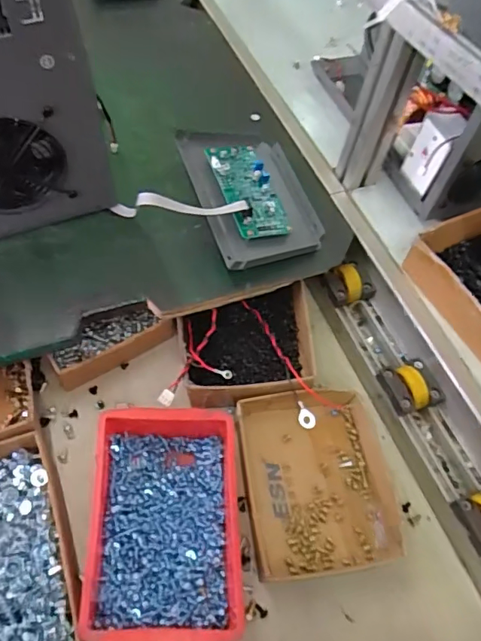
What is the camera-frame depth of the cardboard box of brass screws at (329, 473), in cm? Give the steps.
Edges: (301, 390), (329, 574)
Real size across the line of sight ≈ 19.0 cm
Apparent size = √((329 - 301)² + (574 - 390)²) = 186 px
Focal length ≈ 510 px
Depth = focal length × real size / apparent size = 510 × 19.0 / 186 = 52.1 cm
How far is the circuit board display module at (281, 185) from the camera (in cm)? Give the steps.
Edges: (176, 132), (319, 247)
Real size across the line of sight ≈ 22.0 cm
Apparent size = √((319 - 176)² + (247 - 132)²) = 184 px
Depth = focal length × real size / apparent size = 510 × 22.0 / 184 = 61.0 cm
